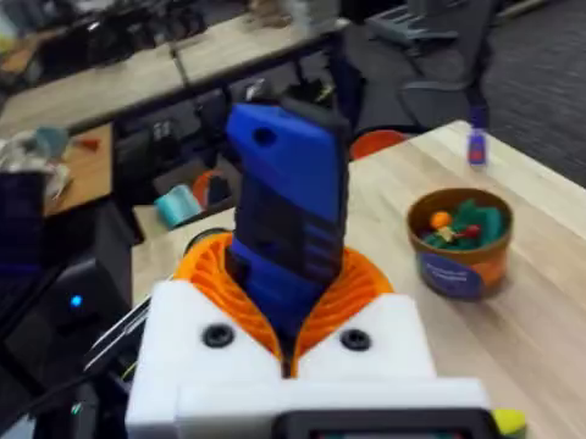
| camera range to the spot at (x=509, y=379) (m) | 0.54 |
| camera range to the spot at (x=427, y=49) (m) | 2.88 |
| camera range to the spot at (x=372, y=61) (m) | 2.95 |
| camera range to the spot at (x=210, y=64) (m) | 2.00 |
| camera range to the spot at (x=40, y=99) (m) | 2.30 |
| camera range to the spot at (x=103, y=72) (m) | 2.47 |
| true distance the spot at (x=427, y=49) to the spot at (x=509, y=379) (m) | 2.74 |
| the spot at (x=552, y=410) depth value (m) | 0.50 |
